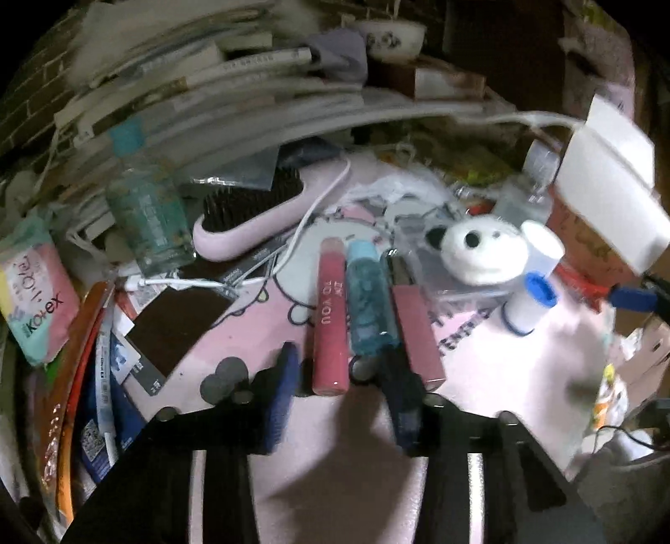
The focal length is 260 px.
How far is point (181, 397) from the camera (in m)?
0.107
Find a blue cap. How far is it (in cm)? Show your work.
Position in the image: (359, 248)
Edges: (346, 252), (376, 249)
Size in pixels = √((376 − 346)² + (252 − 249)²) = 30 px
Actual size ≈ 1.9 cm
Depth = focal length × actual size / size in pixels = 260 × 1.9 / 30 = 16.5 cm
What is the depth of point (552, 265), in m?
0.128
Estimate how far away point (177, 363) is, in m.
0.120
